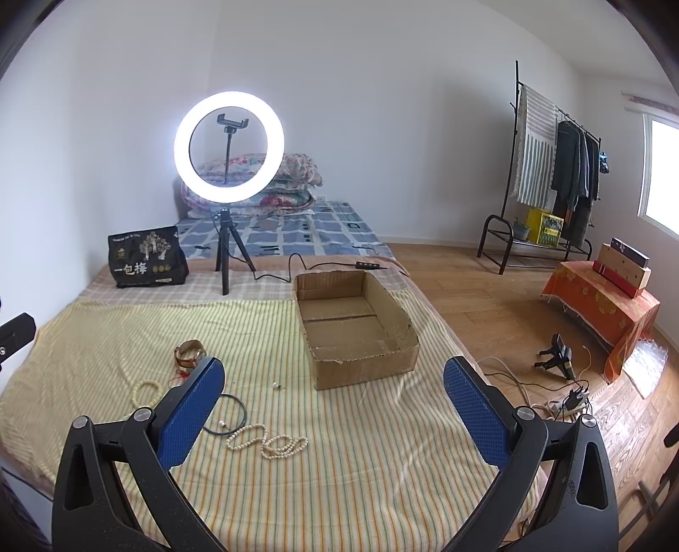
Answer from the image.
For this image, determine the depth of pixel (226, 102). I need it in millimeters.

Its depth is about 424 mm.

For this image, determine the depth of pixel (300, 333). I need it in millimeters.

Its depth is about 471 mm.

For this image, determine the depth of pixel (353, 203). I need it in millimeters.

Its depth is about 1846 mm.

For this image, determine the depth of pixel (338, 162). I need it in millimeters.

Its depth is about 1700 mm.

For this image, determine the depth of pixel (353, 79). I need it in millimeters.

Its depth is about 1420 mm.

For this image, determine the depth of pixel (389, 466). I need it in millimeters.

Its depth is about 250 mm.

